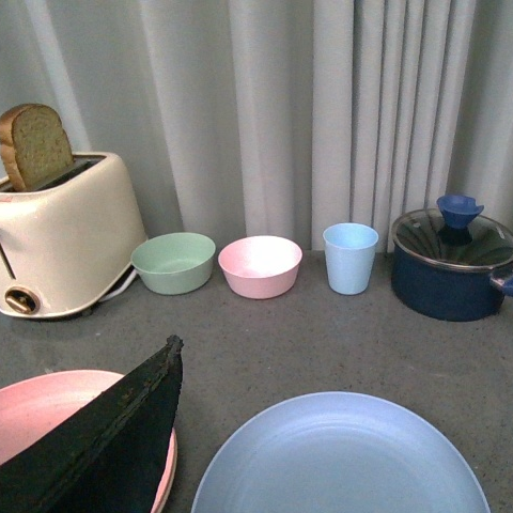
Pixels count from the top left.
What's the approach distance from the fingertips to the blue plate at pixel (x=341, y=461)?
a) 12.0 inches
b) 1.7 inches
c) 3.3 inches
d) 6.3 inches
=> d) 6.3 inches
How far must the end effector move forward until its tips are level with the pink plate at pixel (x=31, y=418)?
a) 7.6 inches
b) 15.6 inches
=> a) 7.6 inches
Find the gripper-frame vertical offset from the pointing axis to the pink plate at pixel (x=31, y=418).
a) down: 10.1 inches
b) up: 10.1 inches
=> a) down: 10.1 inches
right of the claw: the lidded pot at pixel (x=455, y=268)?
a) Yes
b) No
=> a) Yes
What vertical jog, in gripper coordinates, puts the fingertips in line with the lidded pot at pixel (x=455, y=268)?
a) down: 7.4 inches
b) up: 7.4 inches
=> a) down: 7.4 inches
